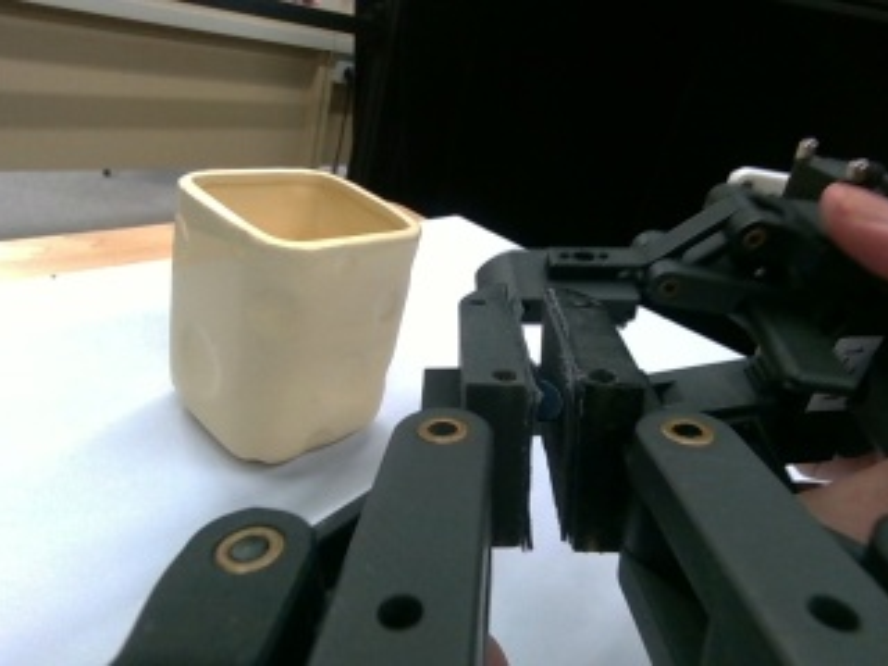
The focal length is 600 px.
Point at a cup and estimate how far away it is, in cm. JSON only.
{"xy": [287, 314], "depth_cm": 22.8}
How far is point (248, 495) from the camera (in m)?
0.256
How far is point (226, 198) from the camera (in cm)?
26.9
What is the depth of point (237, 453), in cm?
26.5
